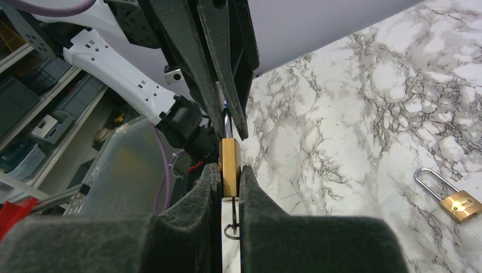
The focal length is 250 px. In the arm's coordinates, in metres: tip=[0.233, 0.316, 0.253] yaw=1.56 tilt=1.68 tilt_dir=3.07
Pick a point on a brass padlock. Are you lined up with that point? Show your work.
Brass padlock: at (459, 205)
Where the gripper would land if lowered vertically: below the image
Offset right in the image ≈ 0.158 m
Offset up in the image ≈ 0.050 m
Image right, in the arm's axes = (cos(yaw), sin(yaw)) = (cos(1.56), sin(1.56)) = (0.011, 1.000)
Image up, in the arm's axes = (-sin(yaw), cos(yaw)) = (-1.000, 0.011)
Move = offset right × image right + offset up × image up = 0.158 × (0.011, 1.000) + 0.050 × (-1.000, 0.011) = (-0.048, 0.159) m
Goal = tip + move = (0.233, 0.316) + (-0.048, 0.159) = (0.185, 0.475) m
Distance to move = √((-0.048)² + 0.159²) = 0.166 m
Lined up (within 0.02 m)? 0.166 ≥ 0.02, so no
